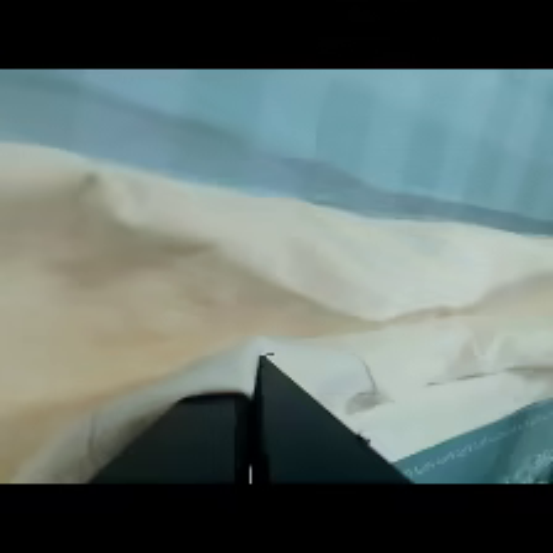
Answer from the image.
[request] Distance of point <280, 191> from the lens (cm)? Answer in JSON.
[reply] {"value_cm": 27.5}
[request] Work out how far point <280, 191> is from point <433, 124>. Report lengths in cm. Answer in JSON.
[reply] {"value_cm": 12.4}
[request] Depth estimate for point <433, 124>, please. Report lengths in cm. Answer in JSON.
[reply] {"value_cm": 34.3}
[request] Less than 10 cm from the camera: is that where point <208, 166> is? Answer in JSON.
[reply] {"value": false}
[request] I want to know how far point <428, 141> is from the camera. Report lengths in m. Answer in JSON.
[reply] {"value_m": 0.346}
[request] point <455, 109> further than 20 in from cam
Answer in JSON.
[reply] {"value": false}
